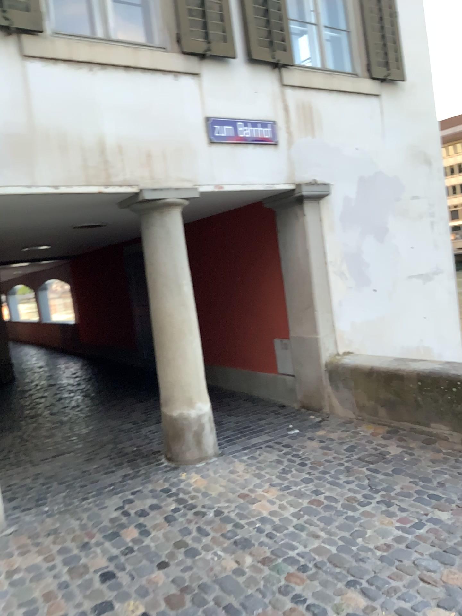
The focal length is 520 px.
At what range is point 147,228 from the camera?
13.7 ft

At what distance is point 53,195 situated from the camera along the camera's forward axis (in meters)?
3.63

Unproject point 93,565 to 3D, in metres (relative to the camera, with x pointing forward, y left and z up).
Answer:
(2.84, 0.75, -1.45)

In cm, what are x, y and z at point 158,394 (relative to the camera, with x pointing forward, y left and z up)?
(426, 59, -77)

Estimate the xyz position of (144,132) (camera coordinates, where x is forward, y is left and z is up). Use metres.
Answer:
(4.02, 0.67, 1.31)

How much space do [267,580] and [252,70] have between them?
13.3 feet

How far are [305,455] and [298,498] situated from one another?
29.4 inches

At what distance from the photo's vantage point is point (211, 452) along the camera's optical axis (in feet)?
14.0

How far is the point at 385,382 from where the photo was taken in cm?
449

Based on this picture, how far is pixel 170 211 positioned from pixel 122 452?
214 cm

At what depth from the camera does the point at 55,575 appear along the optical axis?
2.79 metres

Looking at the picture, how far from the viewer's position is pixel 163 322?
4.14 metres

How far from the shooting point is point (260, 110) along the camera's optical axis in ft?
15.6

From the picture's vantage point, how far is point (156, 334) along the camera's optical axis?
13.7ft

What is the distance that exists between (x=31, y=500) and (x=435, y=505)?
2815mm

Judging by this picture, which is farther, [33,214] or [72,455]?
[72,455]

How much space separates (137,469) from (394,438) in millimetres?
2101

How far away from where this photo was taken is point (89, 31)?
12.5 ft

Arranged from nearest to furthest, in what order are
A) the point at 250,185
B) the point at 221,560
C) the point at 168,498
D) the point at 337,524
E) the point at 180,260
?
1. the point at 221,560
2. the point at 337,524
3. the point at 168,498
4. the point at 180,260
5. the point at 250,185

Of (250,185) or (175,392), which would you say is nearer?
(175,392)

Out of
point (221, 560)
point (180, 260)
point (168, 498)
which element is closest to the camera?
point (221, 560)

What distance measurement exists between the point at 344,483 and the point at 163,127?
2.99 m

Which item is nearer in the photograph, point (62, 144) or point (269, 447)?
point (62, 144)
